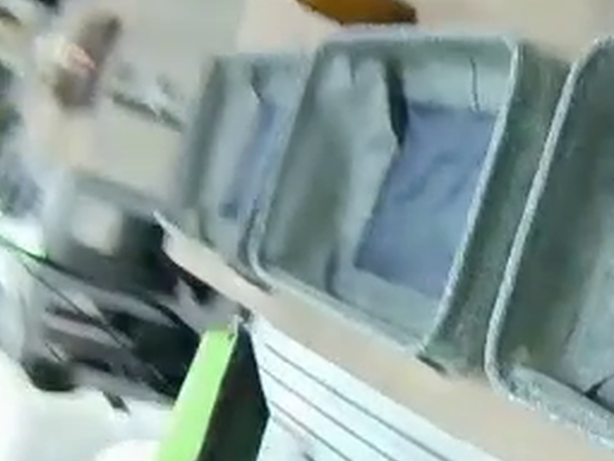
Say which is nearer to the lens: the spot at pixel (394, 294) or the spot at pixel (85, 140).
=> spot at pixel (394, 294)
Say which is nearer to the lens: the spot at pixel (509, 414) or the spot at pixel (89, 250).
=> spot at pixel (509, 414)
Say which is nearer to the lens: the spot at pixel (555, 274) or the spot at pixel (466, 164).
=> spot at pixel (555, 274)
